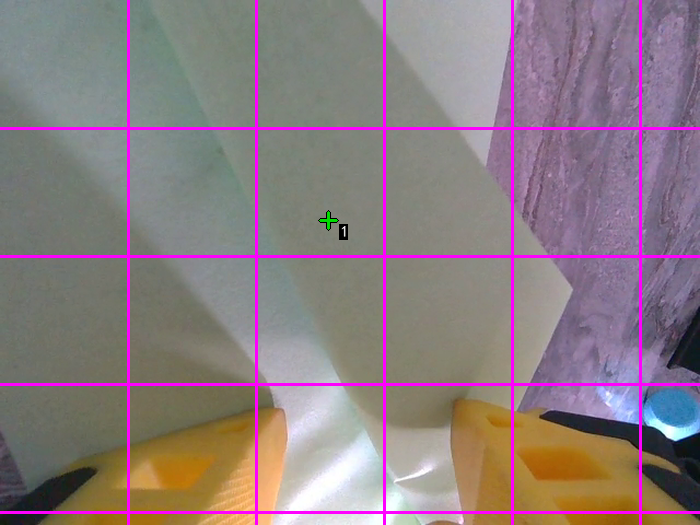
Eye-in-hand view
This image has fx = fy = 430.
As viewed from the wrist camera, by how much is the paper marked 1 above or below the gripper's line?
up by 45 millimeters
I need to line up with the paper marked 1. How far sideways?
left by 6 millimeters
